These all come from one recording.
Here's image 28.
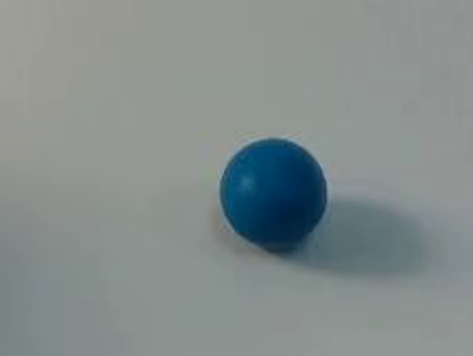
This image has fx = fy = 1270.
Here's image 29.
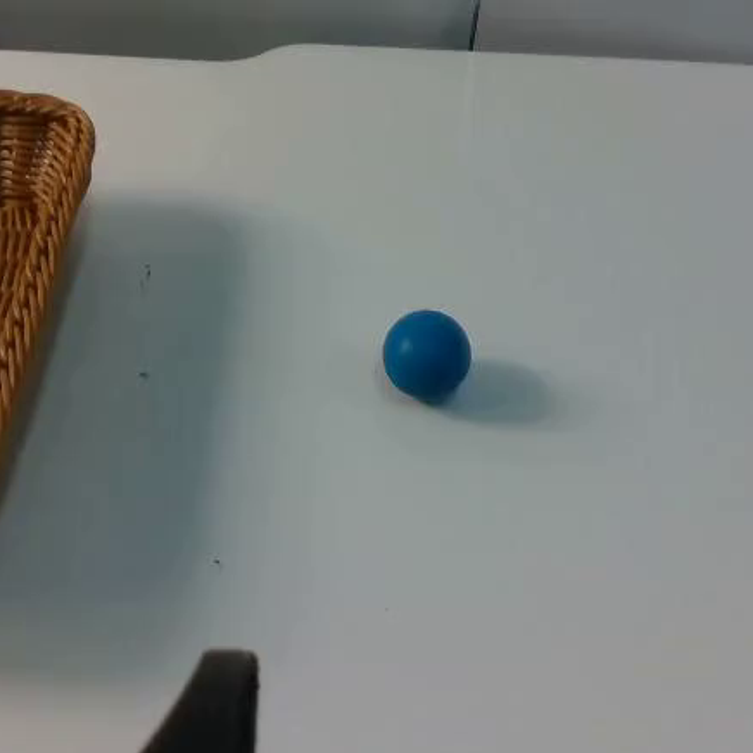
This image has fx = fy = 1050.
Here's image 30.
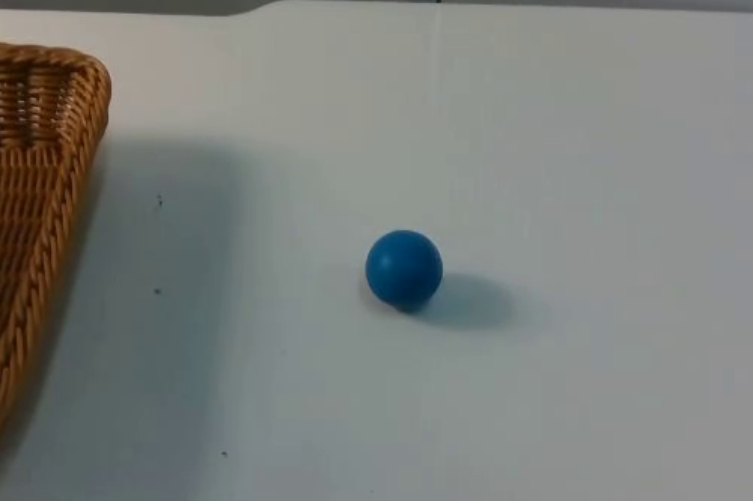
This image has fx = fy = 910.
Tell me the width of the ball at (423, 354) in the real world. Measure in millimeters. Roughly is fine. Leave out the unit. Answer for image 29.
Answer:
43
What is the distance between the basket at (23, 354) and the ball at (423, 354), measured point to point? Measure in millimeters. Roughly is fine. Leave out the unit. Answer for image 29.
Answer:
177
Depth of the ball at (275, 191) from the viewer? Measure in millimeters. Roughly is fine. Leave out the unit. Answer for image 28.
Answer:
481
